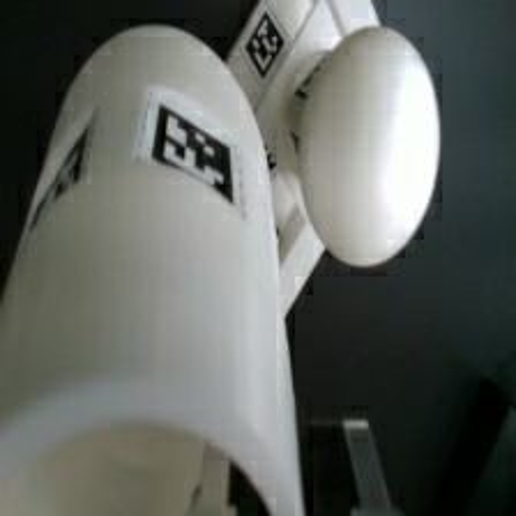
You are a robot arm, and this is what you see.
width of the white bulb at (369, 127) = 2.1 in.
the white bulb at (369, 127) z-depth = 5.5 in.
